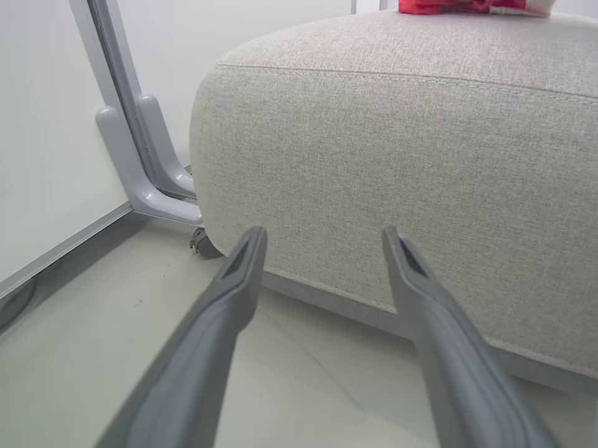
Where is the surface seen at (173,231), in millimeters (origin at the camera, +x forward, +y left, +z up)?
(647, 251, -14)

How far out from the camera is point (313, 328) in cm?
44.7

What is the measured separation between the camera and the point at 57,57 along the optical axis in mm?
433

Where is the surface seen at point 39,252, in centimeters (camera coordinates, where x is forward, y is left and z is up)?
(48.0, 38.2, -4.3)

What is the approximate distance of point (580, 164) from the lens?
169 millimetres

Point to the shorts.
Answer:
(470,6)

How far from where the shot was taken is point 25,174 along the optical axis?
0.44m

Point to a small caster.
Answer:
(204, 244)

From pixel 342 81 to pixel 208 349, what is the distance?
0.734 feet

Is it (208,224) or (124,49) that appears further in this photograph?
(124,49)

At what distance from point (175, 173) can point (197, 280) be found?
0.24 meters

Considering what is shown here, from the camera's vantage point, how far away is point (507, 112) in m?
0.18

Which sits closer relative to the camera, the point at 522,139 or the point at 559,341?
the point at 522,139

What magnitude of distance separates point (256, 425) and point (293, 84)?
36.3 centimetres

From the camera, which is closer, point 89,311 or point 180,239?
point 89,311

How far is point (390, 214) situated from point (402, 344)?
0.25 meters

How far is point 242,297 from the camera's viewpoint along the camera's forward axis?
84 mm

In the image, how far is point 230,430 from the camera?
352 millimetres

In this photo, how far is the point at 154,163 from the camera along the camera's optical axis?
617 millimetres
